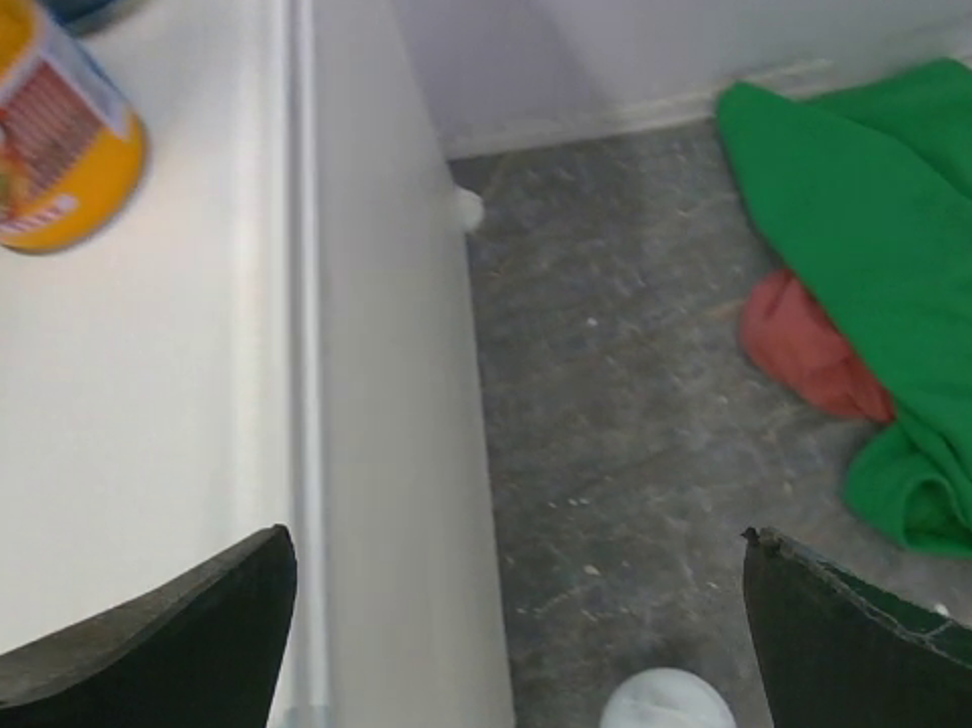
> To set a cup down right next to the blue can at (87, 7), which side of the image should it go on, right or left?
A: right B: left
B
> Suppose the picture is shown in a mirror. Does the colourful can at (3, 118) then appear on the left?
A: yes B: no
B
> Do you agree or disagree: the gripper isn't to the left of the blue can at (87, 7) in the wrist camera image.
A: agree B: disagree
A
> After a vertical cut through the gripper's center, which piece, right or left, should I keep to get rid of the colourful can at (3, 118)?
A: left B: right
B
